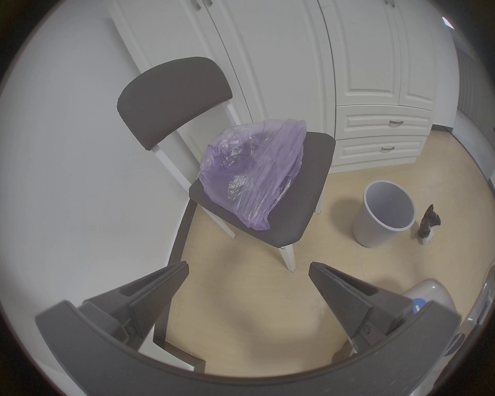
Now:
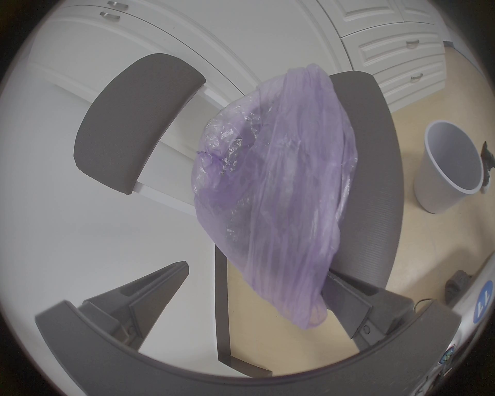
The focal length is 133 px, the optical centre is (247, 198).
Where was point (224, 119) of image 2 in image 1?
[235, 132]
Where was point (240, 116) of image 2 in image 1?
[247, 135]
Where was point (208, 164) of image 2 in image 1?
[216, 155]
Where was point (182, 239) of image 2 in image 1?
[152, 213]
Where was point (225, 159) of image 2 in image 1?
[226, 157]
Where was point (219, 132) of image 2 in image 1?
[230, 139]
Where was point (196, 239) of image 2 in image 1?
[164, 218]
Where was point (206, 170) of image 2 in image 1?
[214, 158]
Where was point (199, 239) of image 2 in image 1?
[166, 219]
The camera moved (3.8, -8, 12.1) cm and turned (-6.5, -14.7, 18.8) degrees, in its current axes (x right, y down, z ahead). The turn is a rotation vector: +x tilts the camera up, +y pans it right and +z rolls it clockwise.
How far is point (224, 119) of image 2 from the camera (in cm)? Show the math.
In image 1: (235, 132)
Lens distortion: too large to triangulate
Depth by eye ≈ 25.5 cm
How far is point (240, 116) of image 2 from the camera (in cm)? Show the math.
In image 1: (247, 135)
Lens distortion: too large to triangulate
Depth by eye ≈ 24.8 cm
